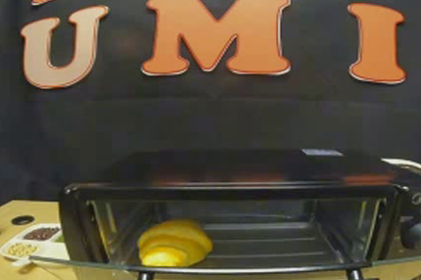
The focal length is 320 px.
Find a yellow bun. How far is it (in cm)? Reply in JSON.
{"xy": [174, 243], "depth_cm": 30.3}
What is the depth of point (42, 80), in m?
0.82
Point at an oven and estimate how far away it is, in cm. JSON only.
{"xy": [257, 219], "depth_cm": 46.8}
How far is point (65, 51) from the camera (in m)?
0.79
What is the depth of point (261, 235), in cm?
41.2
